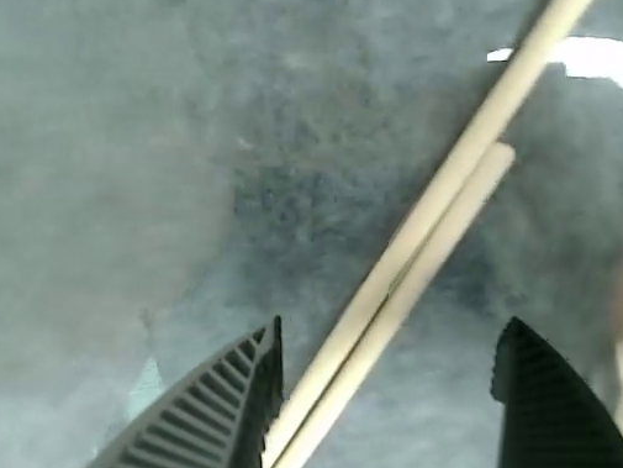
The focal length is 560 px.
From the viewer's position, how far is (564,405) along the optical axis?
0.093 m

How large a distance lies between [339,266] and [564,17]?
0.222 feet

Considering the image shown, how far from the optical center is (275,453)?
151 millimetres

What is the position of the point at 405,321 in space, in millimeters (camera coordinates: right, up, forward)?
(23, -21, 134)

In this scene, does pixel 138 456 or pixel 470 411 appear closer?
pixel 138 456

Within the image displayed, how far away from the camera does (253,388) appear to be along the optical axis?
105 millimetres

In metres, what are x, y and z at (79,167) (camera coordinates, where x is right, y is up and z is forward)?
(-0.050, 0.014, 0.123)

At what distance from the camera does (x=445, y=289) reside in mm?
130

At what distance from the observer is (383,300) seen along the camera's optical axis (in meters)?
0.132

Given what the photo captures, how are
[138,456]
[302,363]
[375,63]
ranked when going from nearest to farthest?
[138,456], [375,63], [302,363]

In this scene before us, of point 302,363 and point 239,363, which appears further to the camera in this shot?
point 302,363

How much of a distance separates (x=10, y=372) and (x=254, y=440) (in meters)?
0.081

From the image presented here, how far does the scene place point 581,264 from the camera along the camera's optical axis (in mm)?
125

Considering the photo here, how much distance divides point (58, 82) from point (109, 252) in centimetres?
3.8

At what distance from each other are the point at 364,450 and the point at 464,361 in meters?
0.038

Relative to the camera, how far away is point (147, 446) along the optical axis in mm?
89

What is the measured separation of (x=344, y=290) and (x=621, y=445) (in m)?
0.065

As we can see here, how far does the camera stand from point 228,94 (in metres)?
0.115

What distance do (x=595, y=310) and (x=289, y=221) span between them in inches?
2.95

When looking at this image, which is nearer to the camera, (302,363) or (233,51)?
(233,51)

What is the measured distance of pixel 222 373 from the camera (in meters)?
0.108

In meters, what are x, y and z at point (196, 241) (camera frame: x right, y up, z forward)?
(-0.026, -0.002, 0.128)

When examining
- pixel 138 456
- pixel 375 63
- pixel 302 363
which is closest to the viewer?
pixel 138 456
